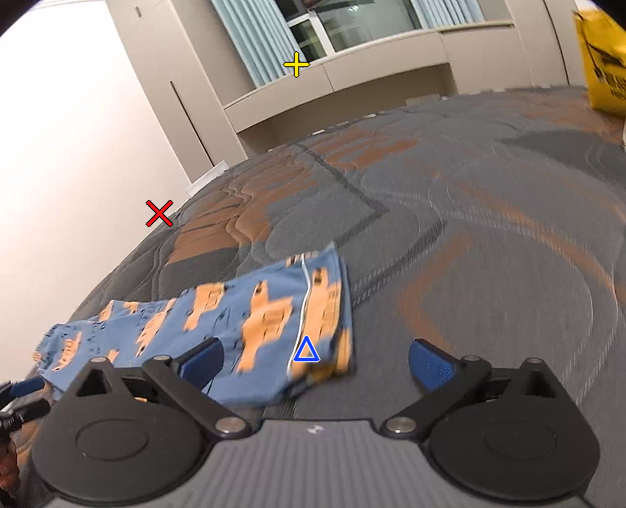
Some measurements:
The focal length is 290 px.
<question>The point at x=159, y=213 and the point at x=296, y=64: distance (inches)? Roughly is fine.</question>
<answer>~57 in</answer>
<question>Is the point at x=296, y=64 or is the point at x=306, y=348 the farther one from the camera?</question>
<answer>the point at x=296, y=64</answer>
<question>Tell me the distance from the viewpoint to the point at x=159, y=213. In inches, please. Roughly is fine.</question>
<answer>~69 in</answer>
